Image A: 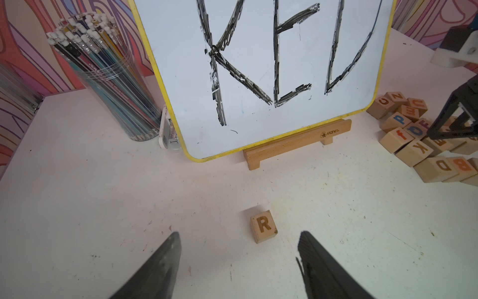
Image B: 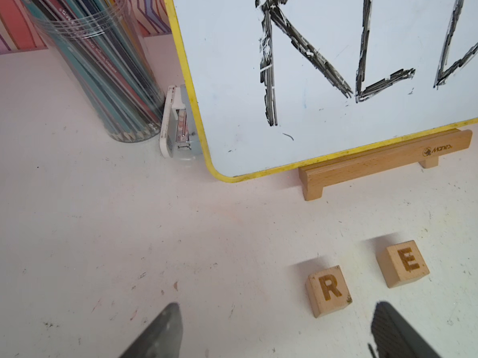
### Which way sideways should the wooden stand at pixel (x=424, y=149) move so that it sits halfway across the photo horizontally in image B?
Left

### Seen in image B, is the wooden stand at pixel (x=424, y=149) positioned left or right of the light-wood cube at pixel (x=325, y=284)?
Right

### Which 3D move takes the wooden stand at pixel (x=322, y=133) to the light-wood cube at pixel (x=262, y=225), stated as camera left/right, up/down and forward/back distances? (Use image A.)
Left by 10.5 cm, down by 11.9 cm, back by 5.0 cm

